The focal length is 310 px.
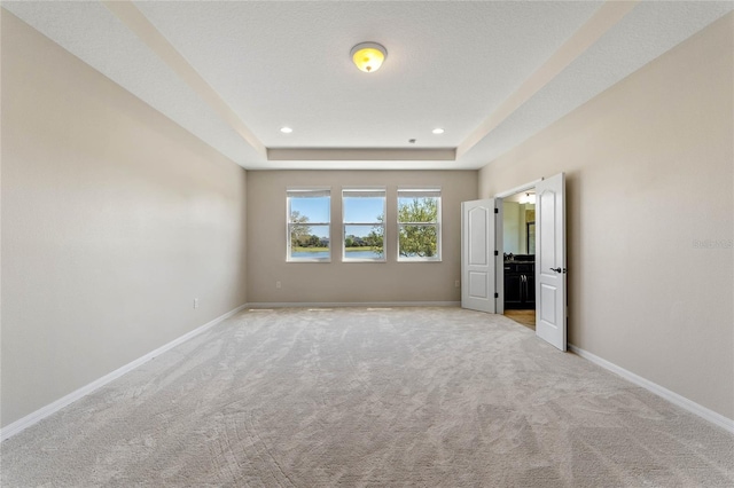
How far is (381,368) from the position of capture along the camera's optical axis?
3.07 metres

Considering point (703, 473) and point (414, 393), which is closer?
point (703, 473)

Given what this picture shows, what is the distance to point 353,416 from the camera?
2199 mm

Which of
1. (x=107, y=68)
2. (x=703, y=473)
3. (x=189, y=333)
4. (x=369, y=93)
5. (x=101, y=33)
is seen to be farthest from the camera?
(x=189, y=333)

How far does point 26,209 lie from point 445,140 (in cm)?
486

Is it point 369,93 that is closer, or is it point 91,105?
point 91,105

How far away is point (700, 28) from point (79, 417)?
16.9 feet

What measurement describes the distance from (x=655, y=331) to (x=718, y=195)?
1.14m

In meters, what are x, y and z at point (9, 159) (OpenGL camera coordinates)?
(-2.30, 0.54, -2.00)

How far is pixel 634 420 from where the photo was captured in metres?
2.13

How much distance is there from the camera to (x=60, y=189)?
234cm

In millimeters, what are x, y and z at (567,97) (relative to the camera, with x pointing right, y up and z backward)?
(2054, 1501, -3197)

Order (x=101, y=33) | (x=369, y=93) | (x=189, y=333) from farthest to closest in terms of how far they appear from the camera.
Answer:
(x=189, y=333)
(x=369, y=93)
(x=101, y=33)

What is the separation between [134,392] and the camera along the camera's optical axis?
2580 mm

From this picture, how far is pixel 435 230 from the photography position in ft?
20.7

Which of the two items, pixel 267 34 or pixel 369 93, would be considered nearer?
pixel 267 34

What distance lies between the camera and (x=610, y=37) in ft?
7.38

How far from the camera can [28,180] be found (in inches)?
83.3

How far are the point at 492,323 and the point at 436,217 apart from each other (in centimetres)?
239

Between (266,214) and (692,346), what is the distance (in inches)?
234

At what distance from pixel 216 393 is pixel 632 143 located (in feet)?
13.8

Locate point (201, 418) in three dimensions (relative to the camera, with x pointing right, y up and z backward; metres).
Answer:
(-1.16, -1.22, -2.18)

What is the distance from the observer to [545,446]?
187cm
